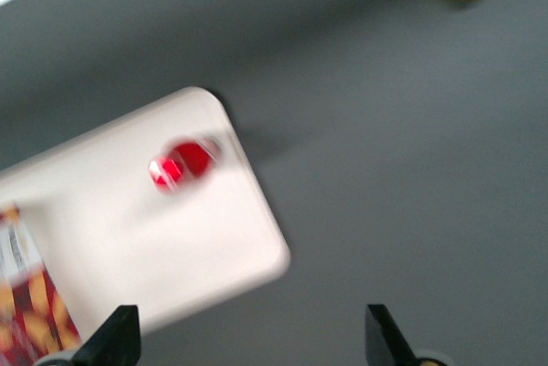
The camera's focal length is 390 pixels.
Question: Does the extended centerline of the gripper come within 2 inches of the coke bottle?
Answer: no

Question: What's the approach distance from the fingertips to the coke bottle in inches? Roughly is fine.
Answer: Only counting the approach direction, the coke bottle is forward of the fingertip plane by 9 inches.

Question: What is the distance that the fingertips are from the tray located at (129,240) in inches? Roughly is fine.
Answer: Straight-line range from the fingertips to the tray: 16 inches.

